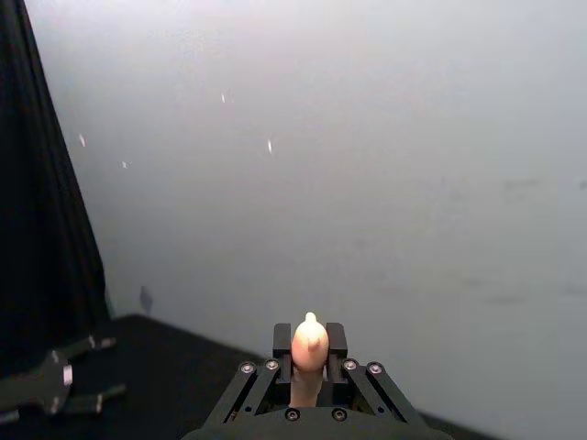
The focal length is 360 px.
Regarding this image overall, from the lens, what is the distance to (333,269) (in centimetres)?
50.0

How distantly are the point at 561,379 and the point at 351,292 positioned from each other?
238mm

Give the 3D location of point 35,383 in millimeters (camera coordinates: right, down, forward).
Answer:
(-281, 179, 392)

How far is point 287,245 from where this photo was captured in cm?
54.3

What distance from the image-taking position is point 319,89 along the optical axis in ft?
1.47

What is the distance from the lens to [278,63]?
0.48 metres

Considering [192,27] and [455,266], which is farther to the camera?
[192,27]

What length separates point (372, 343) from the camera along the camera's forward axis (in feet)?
1.60

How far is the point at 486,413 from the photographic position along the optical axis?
0.41 meters

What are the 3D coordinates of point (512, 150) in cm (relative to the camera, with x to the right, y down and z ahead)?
(20.8, -6.5, 33.7)

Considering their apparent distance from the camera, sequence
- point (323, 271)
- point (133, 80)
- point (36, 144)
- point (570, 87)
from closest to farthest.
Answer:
point (570, 87) → point (323, 271) → point (133, 80) → point (36, 144)

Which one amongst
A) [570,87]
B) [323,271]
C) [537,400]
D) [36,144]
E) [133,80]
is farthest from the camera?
[36,144]

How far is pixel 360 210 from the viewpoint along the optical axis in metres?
0.45

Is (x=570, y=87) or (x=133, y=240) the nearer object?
(x=570, y=87)

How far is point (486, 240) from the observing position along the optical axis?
36.9 cm

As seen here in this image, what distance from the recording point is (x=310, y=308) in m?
0.54

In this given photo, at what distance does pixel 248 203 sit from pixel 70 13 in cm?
63.4

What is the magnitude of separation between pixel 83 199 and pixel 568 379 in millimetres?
1050

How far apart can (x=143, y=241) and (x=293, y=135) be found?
19.50 inches

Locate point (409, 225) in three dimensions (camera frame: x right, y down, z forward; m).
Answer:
(0.136, 0.005, 0.417)

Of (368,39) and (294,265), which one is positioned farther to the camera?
(294,265)

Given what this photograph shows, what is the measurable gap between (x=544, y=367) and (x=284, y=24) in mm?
489

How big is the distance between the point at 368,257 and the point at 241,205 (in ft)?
0.75
